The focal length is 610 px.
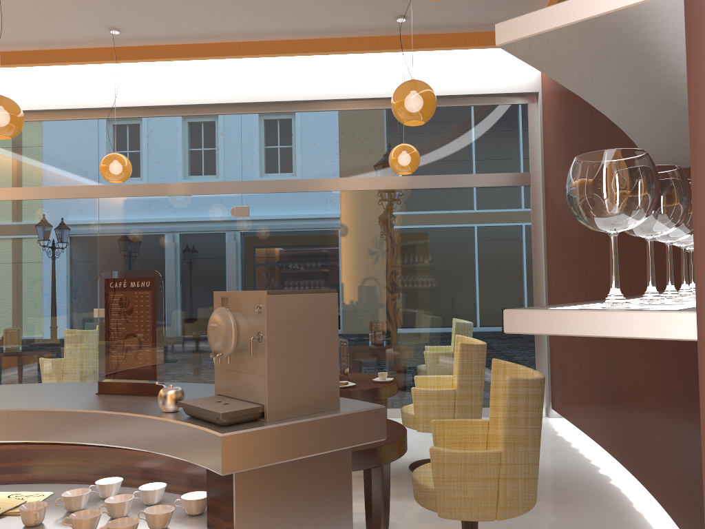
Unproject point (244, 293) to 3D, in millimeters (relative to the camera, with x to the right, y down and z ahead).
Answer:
(-295, 78, 1662)

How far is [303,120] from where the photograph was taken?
681 centimetres

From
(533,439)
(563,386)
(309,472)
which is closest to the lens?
(309,472)

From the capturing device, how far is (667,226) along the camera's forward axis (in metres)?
0.96

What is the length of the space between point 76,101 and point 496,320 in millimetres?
5271

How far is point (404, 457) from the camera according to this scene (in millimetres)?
5135

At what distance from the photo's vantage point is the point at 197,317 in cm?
680

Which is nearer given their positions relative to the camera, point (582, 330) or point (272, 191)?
point (582, 330)

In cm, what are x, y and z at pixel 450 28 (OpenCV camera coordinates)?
(98, -236, 612)

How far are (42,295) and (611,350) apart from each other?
19.4 feet

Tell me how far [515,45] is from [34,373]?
7262 millimetres

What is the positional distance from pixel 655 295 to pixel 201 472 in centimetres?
138

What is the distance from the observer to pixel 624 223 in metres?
0.84

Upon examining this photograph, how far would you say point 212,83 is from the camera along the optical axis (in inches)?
267

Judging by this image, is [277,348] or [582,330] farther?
[277,348]

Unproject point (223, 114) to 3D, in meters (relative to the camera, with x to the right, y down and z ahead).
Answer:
(-1.45, -1.68, 6.86)

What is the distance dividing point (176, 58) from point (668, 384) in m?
5.46

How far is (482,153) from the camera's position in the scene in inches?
264

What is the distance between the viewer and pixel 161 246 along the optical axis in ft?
22.5

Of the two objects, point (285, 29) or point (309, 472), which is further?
point (285, 29)

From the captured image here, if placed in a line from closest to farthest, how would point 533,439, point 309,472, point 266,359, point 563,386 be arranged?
1. point 266,359
2. point 309,472
3. point 533,439
4. point 563,386

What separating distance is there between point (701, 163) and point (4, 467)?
85.0 inches

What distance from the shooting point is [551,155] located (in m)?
6.29
